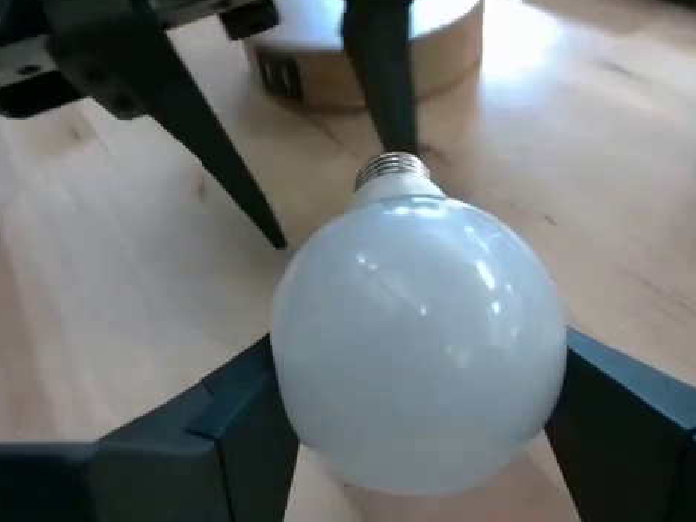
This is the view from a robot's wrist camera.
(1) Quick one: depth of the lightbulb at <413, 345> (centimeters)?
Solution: about 7.4 cm
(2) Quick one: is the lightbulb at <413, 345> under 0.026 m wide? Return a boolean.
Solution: false
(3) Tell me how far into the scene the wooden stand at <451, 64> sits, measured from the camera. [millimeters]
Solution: about 253 mm
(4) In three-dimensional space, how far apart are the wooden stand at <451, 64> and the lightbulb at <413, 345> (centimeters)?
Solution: about 21.5 cm
